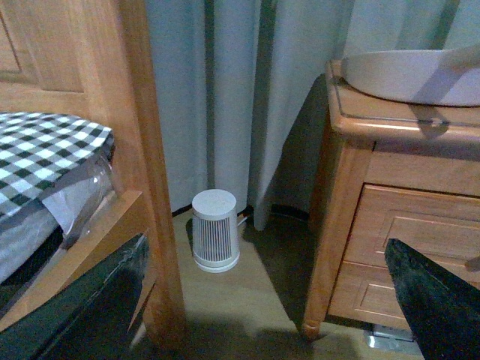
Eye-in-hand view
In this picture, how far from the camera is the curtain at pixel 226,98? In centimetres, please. 73.2 centimetres
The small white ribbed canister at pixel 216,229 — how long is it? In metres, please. 0.222 metres
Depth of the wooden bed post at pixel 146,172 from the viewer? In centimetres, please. 38.6 centimetres
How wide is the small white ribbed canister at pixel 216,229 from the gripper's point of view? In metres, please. 0.119 metres
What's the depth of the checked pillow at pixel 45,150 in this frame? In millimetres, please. 295 millimetres
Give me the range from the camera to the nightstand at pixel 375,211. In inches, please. 16.6 inches
